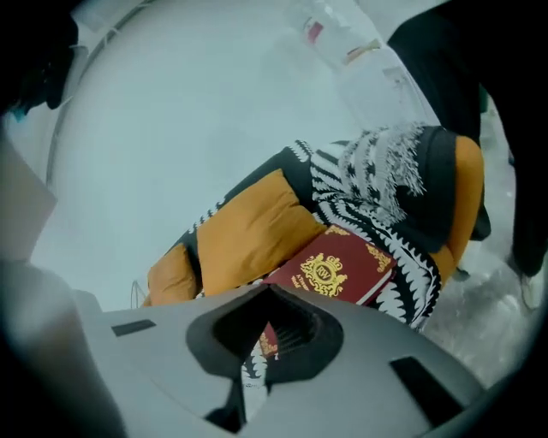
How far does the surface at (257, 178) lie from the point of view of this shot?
about 597mm

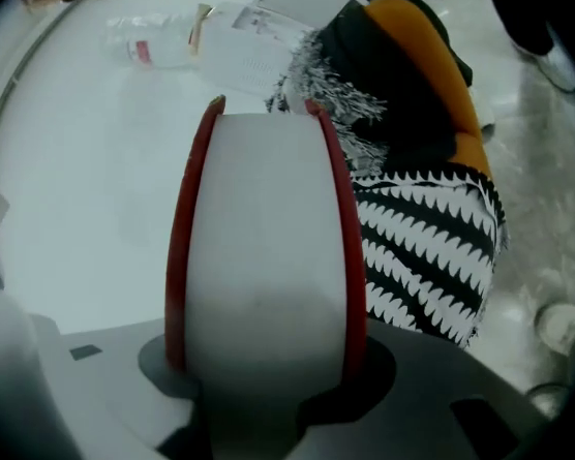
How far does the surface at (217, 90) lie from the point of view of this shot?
about 504mm

